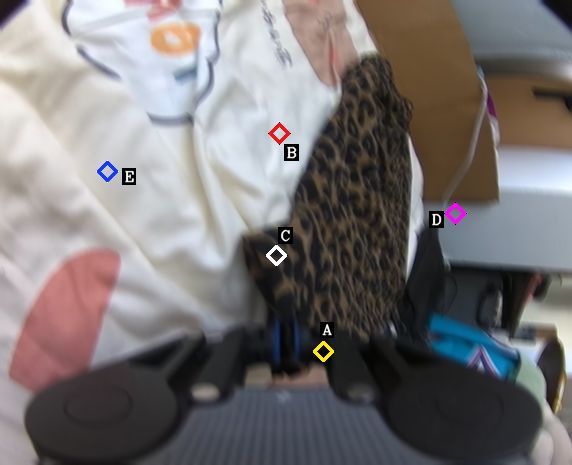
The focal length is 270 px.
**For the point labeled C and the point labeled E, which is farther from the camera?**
The point labeled C is more distant.

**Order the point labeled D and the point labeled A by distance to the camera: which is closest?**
Pretty sure it's the point labeled A.

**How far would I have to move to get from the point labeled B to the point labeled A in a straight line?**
roughly 6 in

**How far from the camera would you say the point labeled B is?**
Depth: 7 in.

